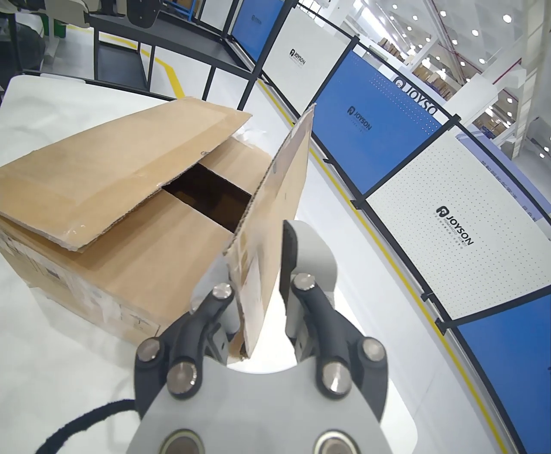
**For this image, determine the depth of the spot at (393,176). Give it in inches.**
Approx. 84.2 in

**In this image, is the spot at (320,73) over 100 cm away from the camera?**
Yes

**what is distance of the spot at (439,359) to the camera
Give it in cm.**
Approx. 164.4 cm

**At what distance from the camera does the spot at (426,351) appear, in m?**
Approx. 1.616 m

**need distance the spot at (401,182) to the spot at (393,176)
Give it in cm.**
Approx. 10.2 cm

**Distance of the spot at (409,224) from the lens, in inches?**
Approx. 82.3 in

